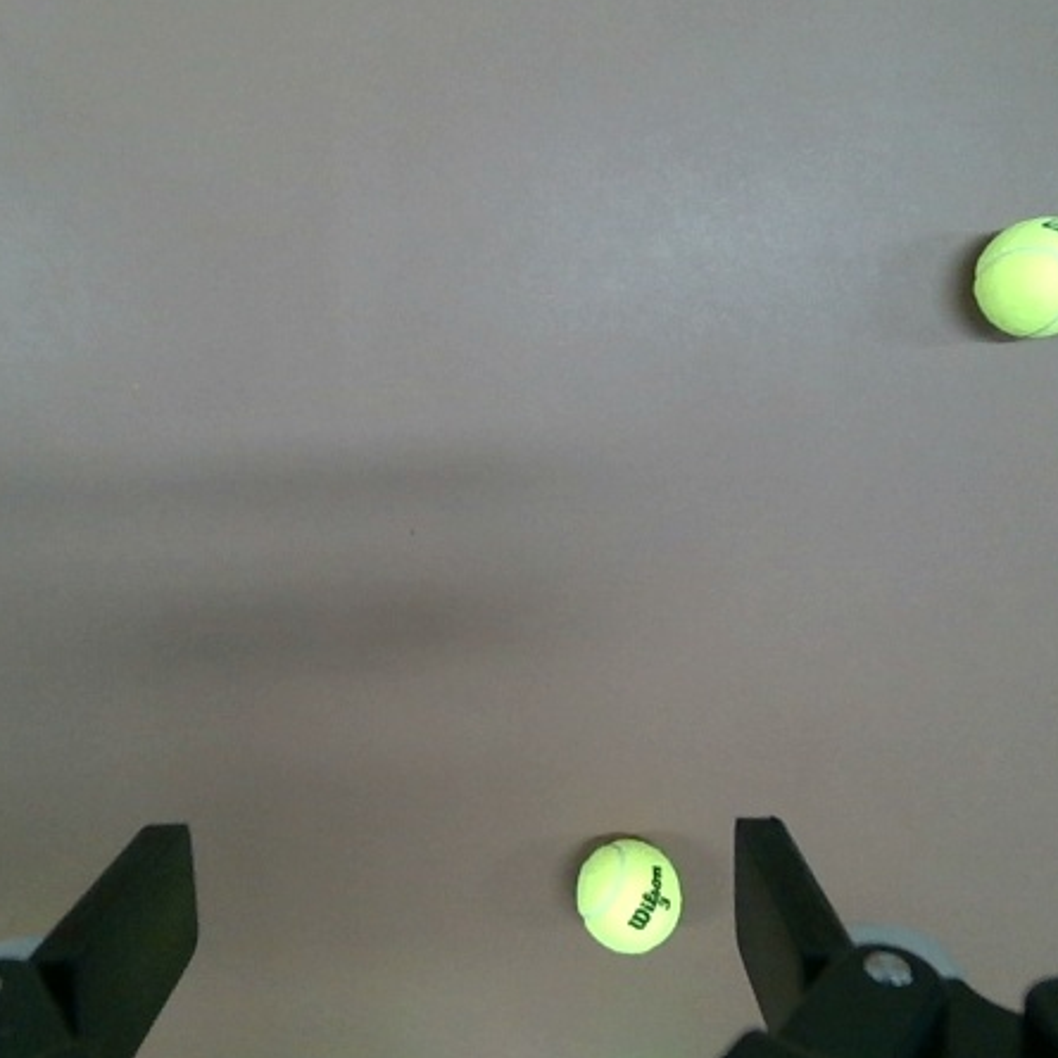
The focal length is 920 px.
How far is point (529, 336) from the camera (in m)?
0.562
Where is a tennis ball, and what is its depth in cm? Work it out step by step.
Location: (1040, 274)
Opposite edges: (1041, 219), (1041, 336)
Size in pixels = 336 - 219 = 117 px
True size ~ 6.3 cm
Distance = focal length * true size / size in pixels = 920 * 6.3 / 117 = 49.5 cm
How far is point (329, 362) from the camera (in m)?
0.570
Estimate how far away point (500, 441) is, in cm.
57.6
